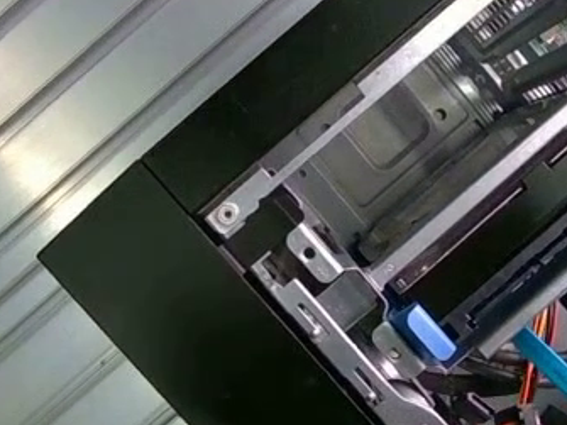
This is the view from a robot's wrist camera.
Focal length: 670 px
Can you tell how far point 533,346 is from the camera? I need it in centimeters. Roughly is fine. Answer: 22 cm
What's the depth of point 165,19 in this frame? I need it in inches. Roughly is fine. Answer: 13 in
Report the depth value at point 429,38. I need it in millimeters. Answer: 166 mm
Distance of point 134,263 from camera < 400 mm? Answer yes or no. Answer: Yes
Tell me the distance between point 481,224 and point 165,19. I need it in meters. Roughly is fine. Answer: 0.22 m
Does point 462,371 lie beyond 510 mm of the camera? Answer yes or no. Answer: No
